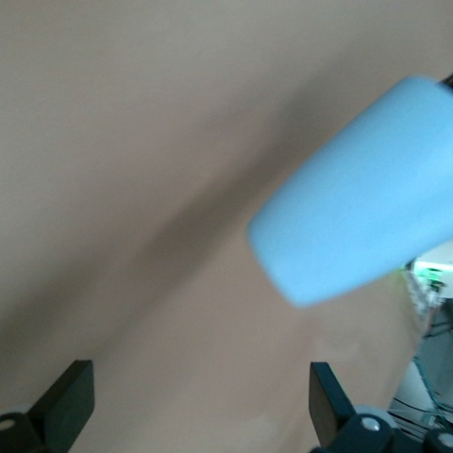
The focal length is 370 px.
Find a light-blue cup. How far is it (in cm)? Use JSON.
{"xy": [417, 170], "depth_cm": 23.7}
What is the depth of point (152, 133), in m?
0.482
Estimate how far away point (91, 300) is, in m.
0.435
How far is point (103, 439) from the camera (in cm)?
44.3
